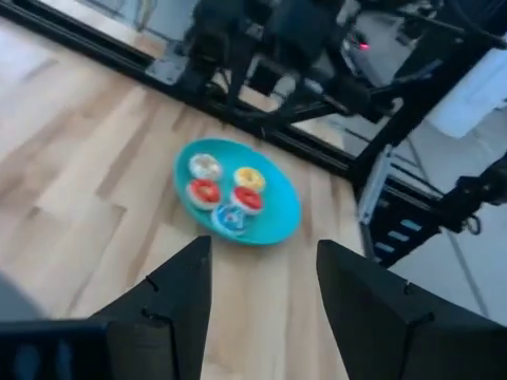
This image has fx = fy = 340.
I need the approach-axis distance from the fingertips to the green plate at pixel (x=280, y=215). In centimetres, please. Estimated 38.4 cm.
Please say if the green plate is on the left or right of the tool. Right for the green plate.
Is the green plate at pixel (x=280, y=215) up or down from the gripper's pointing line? It's down.
